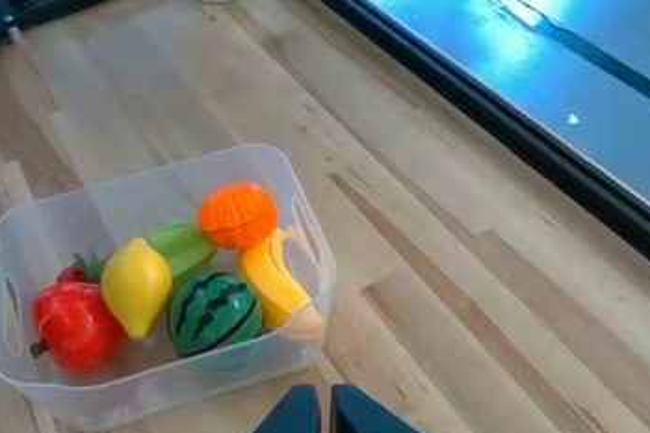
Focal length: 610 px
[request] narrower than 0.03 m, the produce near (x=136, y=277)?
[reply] no
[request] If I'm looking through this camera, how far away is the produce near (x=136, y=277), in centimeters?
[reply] 37.2
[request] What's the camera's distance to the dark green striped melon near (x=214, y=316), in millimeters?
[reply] 365
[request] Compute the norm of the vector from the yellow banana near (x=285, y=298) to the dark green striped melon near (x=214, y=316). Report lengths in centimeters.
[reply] 4.9
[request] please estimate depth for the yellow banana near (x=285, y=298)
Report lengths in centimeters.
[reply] 38.6
